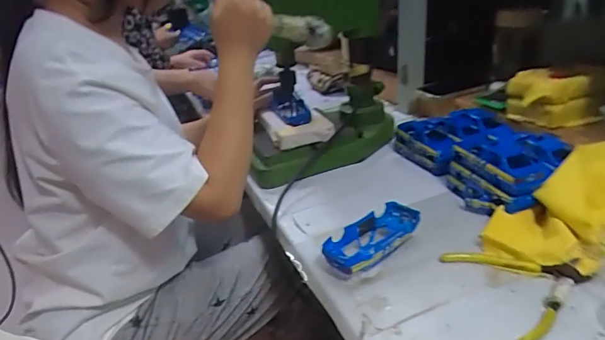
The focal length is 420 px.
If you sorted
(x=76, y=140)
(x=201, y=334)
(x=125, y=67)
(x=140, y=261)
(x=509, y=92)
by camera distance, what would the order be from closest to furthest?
(x=76, y=140) → (x=125, y=67) → (x=140, y=261) → (x=201, y=334) → (x=509, y=92)

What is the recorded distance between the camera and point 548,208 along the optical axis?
54.4cm

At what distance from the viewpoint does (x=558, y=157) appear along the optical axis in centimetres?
57.9

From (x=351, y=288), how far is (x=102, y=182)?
30.6cm

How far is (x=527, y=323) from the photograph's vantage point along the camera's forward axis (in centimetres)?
41.1

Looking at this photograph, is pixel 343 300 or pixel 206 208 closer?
pixel 343 300

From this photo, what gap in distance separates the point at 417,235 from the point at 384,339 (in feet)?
0.562

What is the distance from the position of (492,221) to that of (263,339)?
0.444 meters

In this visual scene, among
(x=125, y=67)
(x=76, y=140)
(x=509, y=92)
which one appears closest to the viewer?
(x=76, y=140)

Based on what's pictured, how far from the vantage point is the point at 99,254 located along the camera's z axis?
56.0 cm

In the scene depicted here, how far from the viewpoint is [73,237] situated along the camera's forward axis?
21.66 inches

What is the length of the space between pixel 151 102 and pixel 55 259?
253mm

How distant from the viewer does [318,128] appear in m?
0.734

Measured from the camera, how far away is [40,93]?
43.2 centimetres

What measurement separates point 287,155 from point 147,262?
279mm

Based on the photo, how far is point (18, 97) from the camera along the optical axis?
0.469m

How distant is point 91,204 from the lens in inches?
20.50

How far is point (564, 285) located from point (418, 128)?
380 millimetres

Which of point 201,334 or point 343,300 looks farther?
point 201,334

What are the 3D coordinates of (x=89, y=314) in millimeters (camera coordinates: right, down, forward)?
(-296, 201, 586)

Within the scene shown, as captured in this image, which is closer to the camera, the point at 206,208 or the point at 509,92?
the point at 206,208

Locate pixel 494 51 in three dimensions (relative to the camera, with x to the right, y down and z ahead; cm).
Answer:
(44.1, -27.3, 96.8)

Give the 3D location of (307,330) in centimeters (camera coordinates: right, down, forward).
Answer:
(0.9, 27.6, 72.3)
